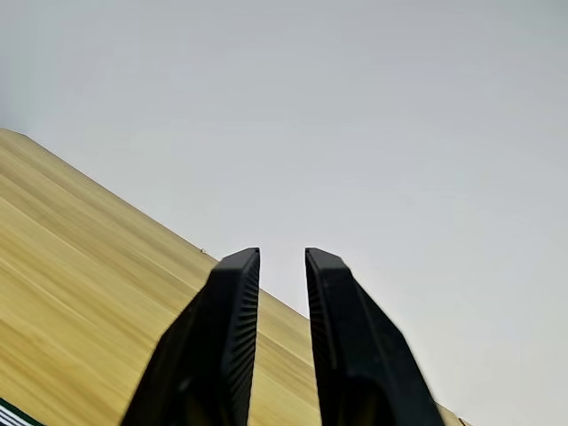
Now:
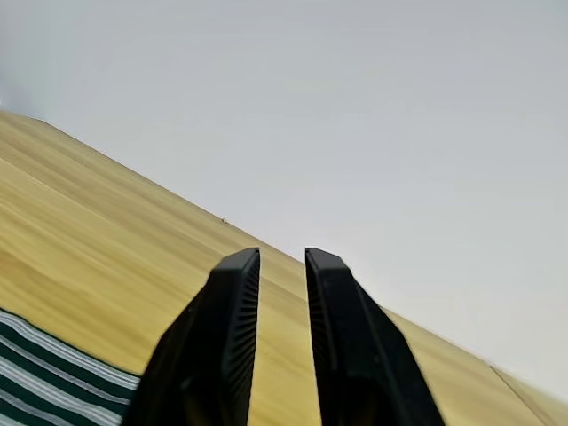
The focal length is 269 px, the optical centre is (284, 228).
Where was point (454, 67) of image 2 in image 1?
[433, 129]
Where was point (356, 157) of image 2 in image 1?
[339, 201]
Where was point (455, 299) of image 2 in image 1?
[428, 348]
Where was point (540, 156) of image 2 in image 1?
[509, 216]
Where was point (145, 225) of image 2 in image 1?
[117, 256]
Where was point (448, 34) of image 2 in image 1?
[429, 98]
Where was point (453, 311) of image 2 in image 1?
[425, 360]
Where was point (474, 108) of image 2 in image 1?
[449, 167]
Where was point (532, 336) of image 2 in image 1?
[501, 390]
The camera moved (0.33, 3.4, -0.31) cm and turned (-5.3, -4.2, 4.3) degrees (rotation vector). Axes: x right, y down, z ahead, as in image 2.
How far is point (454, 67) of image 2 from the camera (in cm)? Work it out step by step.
Same point in image 1: (433, 129)
Lens distortion: small
With the camera's turn undone = (433, 129) rotated by (5.3, 4.2, -4.3) degrees = (457, 81)
Parallax in y = 81 − 67 = 14 px
Pixels from centre = 81 − 228 = -147 px
Depth = (focal length × move down − pixels from centre × move ahead) ÷ parallax = (269 × 3.4 − (-147) × (-0.31)) ÷ 14 = (914.6 − 45.57) ÷ 14 = 869.03 ÷ 14 = 62.1 cm
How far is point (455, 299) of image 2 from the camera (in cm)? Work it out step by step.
Same point in image 1: (428, 348)
Lens distortion: small
With the camera's turn undone = (428, 348) rotated by (5.3, 4.2, -4.3) degrees = (457, 312)
Parallax in y = 312 − 299 = 13 px
Pixels from centre = 312 − 228 = 84 px
Depth = (focal length × move down − pixels from centre × move ahead) ÷ parallax = (269 × 3.4 − 84 × (-0.31)) ÷ 13 = (914.6 − (-26.04)) ÷ 13 = 940.64 ÷ 13 = 72.4 cm
